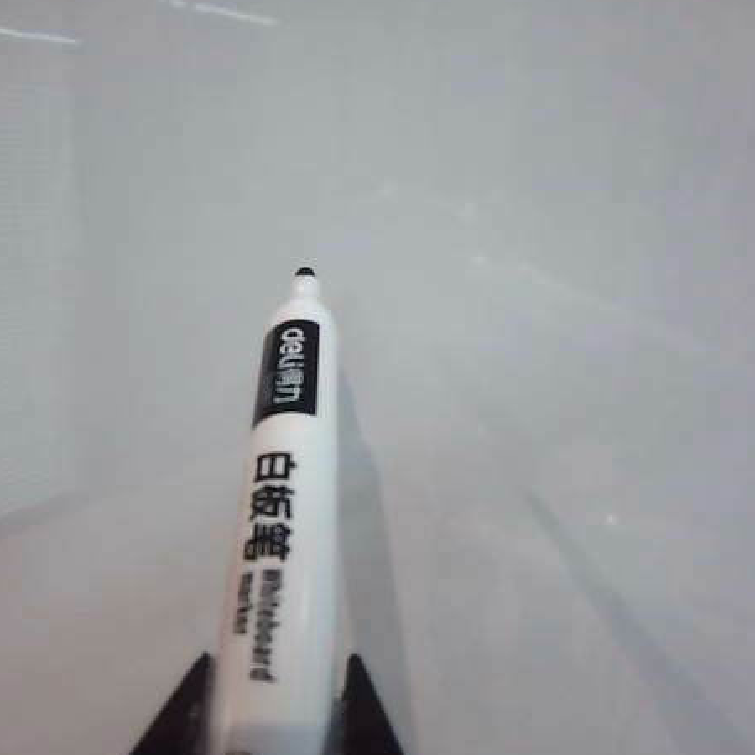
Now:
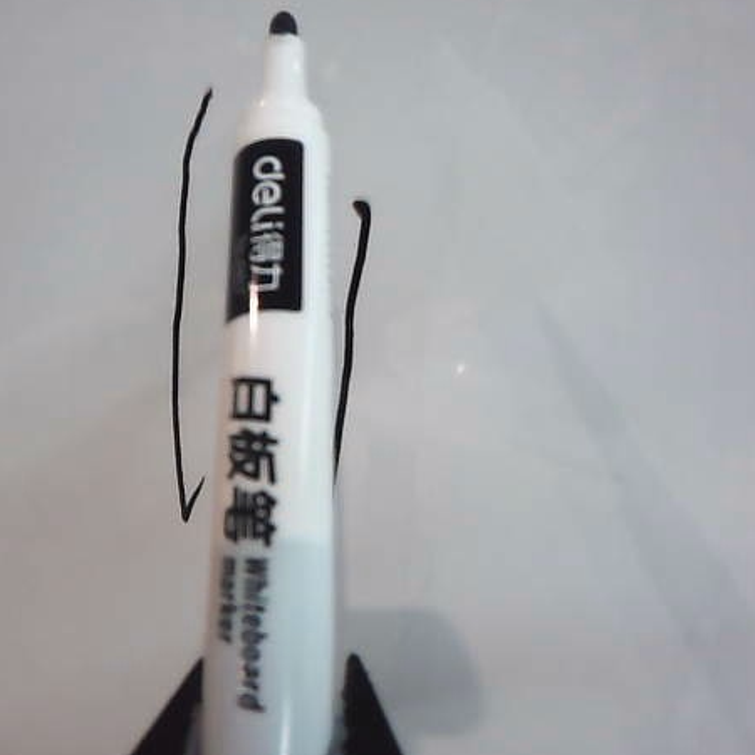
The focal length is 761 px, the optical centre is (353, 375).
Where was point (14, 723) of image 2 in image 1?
out of view
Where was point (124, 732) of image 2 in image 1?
out of view
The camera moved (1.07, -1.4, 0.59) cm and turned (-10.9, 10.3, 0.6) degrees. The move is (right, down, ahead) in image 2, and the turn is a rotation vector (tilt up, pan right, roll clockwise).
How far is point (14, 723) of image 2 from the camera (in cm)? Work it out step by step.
Match in image 1: out of view, so can't triangulate
Depth by eye ≈ 33.2 cm
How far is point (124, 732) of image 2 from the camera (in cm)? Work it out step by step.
Match in image 1: out of view, so can't triangulate
Depth by eye ≈ 29.3 cm
